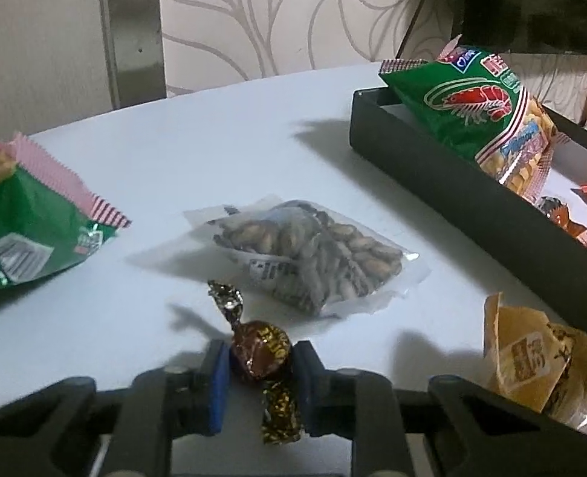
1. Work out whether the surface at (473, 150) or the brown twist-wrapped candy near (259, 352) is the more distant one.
The surface at (473, 150).
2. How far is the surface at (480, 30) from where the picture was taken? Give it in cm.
62.9 centimeters.
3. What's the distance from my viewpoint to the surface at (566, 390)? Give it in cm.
12.6 centimeters.
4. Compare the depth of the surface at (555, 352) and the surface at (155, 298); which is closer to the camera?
The surface at (555, 352).
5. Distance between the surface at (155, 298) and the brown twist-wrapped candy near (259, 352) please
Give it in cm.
6.6 centimeters.
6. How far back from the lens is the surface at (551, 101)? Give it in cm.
105.4 centimeters.
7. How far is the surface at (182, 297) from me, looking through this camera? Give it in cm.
19.5 centimeters.
